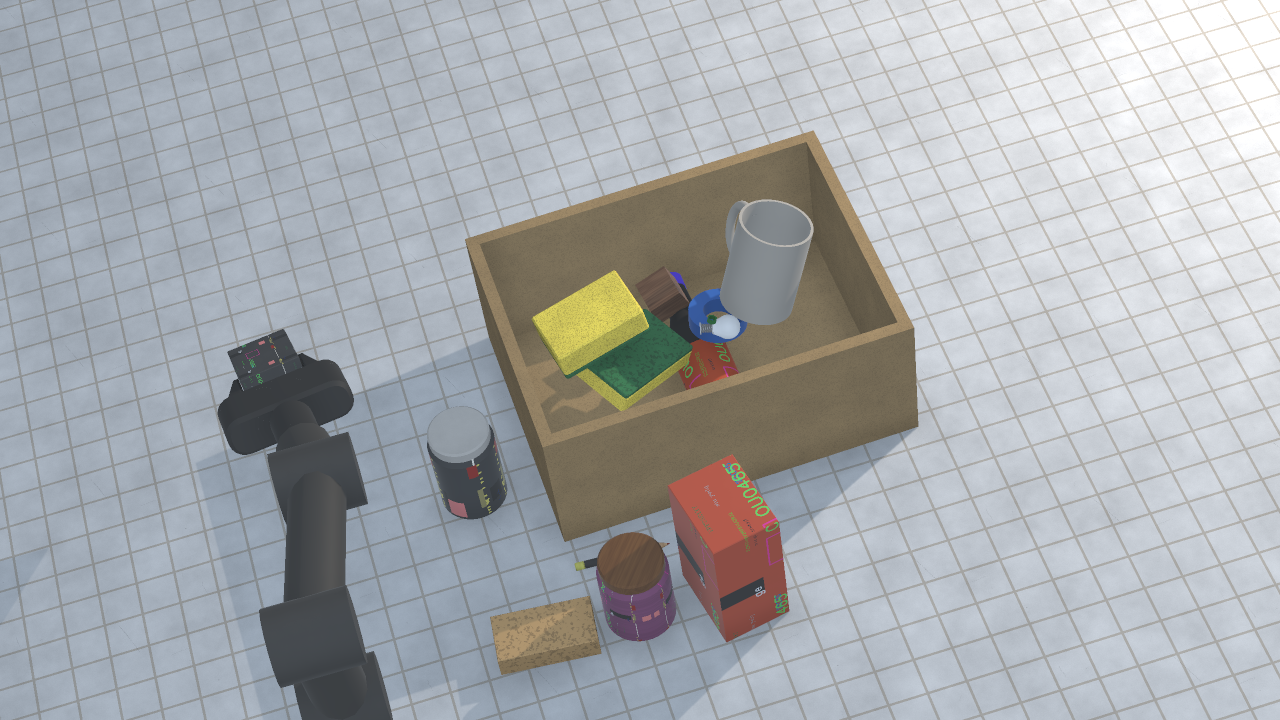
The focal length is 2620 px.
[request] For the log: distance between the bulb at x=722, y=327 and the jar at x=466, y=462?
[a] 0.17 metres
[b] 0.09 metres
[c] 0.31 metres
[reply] [c]
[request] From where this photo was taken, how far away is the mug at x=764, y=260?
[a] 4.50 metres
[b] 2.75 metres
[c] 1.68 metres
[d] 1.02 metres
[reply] [b]
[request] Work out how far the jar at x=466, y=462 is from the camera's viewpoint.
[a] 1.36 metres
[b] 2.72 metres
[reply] [b]
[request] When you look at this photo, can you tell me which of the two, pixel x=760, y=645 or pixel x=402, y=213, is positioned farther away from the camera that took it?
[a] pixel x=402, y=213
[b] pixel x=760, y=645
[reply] [a]
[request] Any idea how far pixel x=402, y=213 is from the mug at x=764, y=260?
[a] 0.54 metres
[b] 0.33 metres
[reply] [a]
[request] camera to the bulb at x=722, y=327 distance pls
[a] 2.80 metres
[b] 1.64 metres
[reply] [a]
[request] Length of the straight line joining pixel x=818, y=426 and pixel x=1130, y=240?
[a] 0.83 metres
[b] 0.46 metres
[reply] [b]
